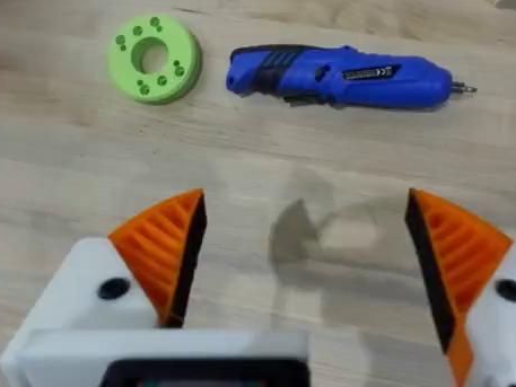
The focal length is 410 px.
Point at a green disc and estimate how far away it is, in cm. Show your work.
Location: (157, 87)
Endpoints: (108, 59), (200, 59)
Size in pixels = 200 − 108 = 92 px
Real size ≈ 9.0 cm
Distance from the camera = focal length × real size ÷ size in pixels = 410 × 9.0 ÷ 92 = 40.1 cm
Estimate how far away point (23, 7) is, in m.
0.441
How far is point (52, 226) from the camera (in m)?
0.417
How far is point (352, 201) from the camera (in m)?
0.394
